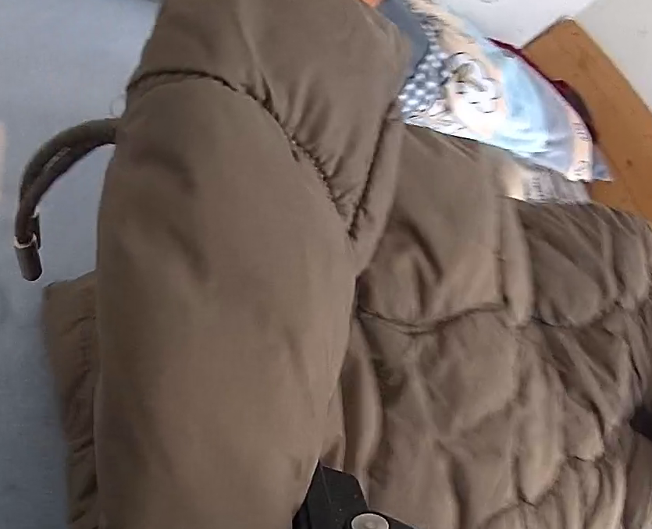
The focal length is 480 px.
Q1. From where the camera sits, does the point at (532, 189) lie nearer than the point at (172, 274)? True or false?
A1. false

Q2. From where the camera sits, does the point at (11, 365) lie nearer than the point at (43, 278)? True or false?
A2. true

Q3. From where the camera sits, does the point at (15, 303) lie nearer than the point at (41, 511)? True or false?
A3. false

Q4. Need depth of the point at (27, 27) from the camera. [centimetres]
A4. ~33.8 centimeters

